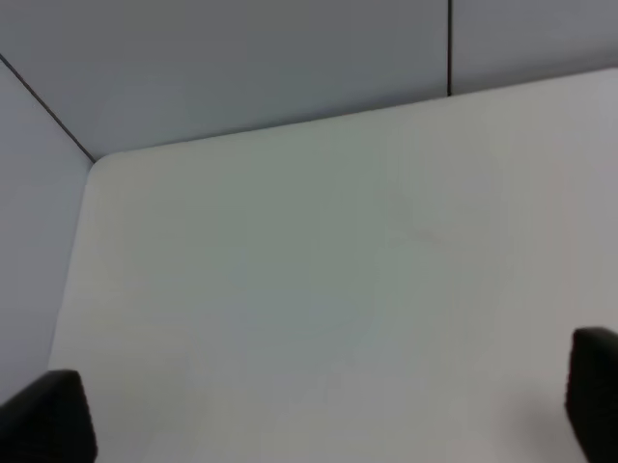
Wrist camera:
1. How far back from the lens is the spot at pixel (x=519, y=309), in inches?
around 19.0 inches
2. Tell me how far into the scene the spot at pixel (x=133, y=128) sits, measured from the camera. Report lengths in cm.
around 64.6 centimetres
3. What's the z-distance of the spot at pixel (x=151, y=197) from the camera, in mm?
around 624 millimetres
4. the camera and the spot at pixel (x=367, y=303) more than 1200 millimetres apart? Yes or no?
no
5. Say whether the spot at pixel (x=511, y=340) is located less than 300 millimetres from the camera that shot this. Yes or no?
no
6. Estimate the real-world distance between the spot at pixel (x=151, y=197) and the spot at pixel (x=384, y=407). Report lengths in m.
around 0.328 metres
